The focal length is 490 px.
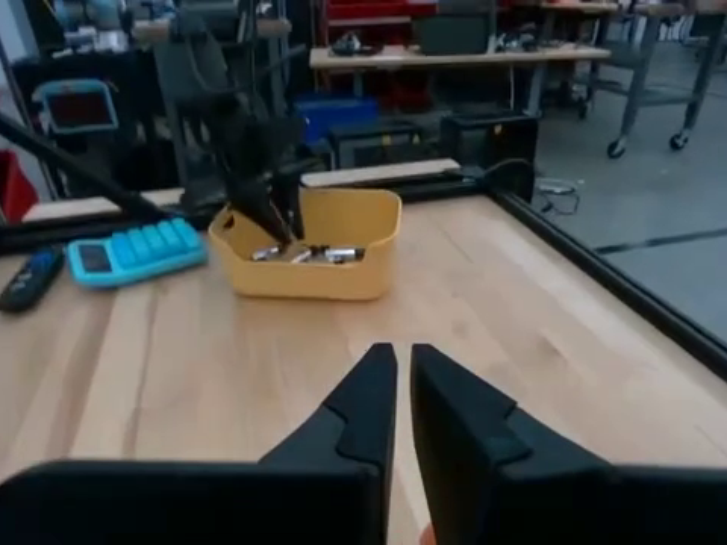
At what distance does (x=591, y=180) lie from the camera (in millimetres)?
2813

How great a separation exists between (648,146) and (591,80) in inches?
23.86

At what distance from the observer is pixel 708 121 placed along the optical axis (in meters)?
3.719

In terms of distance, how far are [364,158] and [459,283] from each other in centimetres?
167.1

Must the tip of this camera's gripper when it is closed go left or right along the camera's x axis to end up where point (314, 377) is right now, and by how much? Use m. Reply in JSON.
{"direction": "left", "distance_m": 0.053}

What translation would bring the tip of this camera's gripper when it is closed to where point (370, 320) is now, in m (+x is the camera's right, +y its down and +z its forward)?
(-0.003, 0.029, 0.388)

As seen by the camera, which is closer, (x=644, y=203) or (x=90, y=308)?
(x=90, y=308)

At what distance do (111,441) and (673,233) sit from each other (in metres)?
2.487

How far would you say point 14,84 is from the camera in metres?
1.543

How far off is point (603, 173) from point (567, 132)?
0.841 m

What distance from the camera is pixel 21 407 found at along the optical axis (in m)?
0.399

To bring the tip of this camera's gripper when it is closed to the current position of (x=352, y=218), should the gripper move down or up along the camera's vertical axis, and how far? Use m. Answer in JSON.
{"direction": "up", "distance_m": 0.083}

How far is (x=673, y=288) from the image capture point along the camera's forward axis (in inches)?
73.85

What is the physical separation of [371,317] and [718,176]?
10.326 feet

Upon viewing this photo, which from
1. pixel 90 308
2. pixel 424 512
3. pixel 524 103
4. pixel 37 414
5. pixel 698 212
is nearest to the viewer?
pixel 424 512

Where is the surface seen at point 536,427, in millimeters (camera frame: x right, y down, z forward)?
(24, 21, 67)

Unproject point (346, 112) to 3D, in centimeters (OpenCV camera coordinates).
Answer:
(-9.1, -81.6, 250.6)

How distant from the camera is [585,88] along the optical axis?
372.8cm

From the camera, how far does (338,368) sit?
1.432 ft

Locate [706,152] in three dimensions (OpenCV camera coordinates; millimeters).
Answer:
(2224, -781, 3178)

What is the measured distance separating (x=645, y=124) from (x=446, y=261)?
12.617 feet

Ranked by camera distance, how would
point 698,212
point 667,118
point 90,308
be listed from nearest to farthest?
point 90,308
point 698,212
point 667,118

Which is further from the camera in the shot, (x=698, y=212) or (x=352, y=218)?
(x=698, y=212)

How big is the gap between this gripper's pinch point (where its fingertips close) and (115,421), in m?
0.360

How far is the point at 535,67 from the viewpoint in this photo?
2905mm

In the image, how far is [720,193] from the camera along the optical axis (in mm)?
2618
